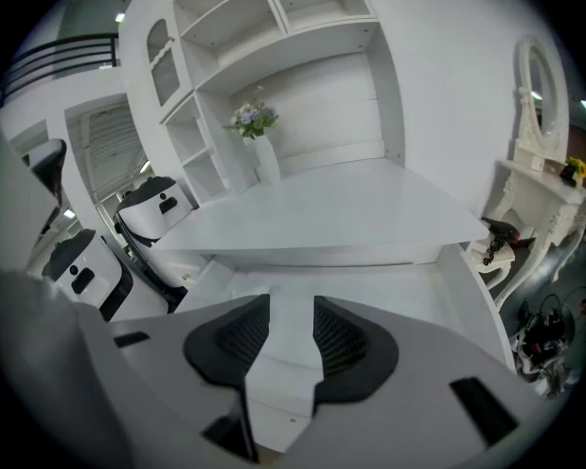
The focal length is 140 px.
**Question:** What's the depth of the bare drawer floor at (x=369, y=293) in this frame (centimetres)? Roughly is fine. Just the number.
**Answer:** 24

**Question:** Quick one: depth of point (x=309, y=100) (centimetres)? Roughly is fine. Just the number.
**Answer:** 51

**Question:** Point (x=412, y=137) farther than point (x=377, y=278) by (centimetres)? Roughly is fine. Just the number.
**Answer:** 7

